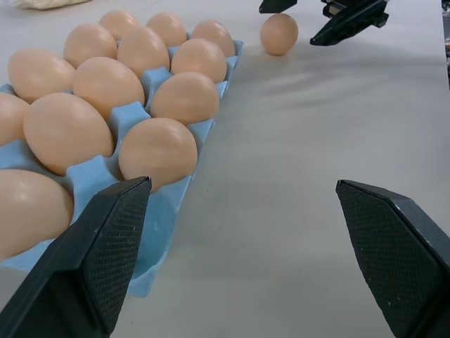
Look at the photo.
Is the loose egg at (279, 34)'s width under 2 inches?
yes
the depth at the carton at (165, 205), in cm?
approx. 13 centimetres
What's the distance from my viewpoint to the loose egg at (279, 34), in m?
approx. 0.28 metres
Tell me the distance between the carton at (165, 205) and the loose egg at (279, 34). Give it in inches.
approx. 9 inches
